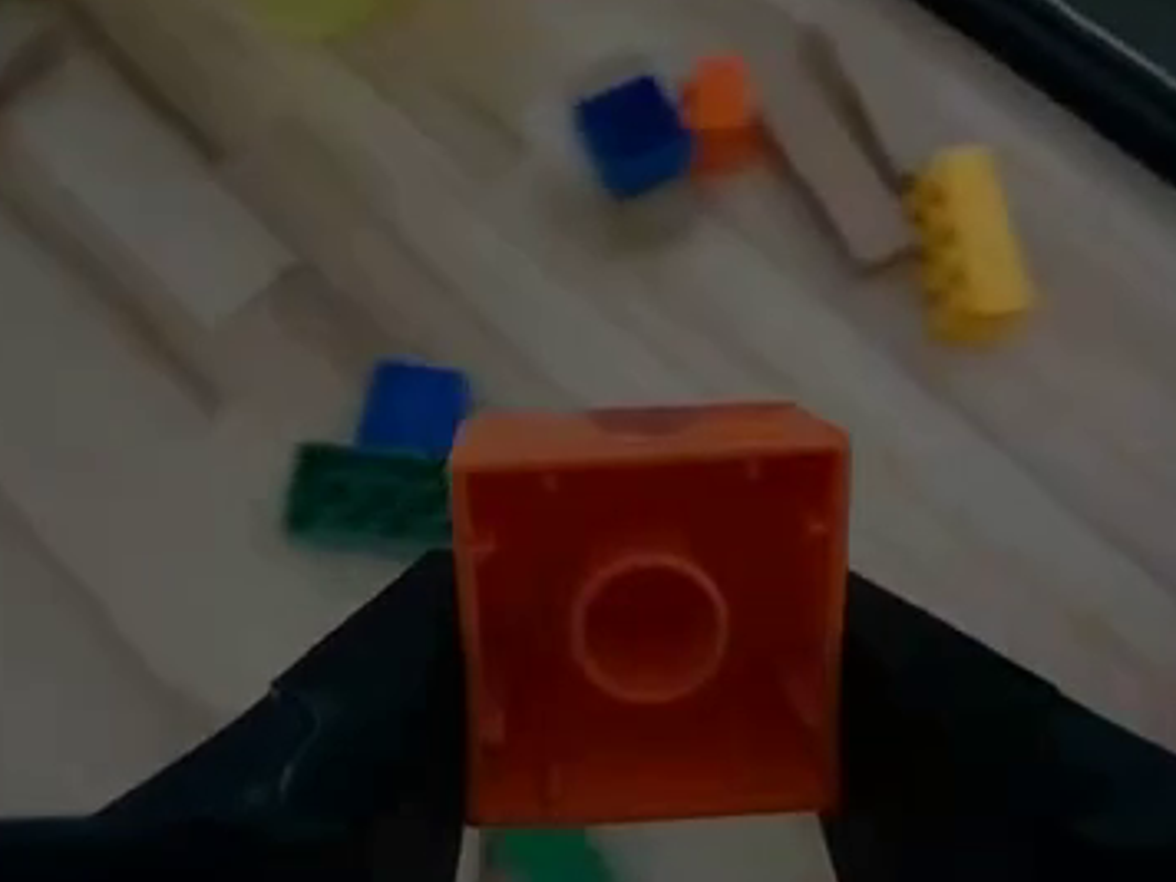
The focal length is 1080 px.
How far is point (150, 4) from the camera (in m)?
0.446
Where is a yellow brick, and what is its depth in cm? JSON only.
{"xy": [976, 285], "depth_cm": 36.3}
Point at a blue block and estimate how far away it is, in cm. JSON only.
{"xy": [417, 404], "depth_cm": 36.6}
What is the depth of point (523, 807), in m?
0.087
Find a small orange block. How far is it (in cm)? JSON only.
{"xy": [718, 104], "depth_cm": 38.7}
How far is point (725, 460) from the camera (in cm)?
8.1
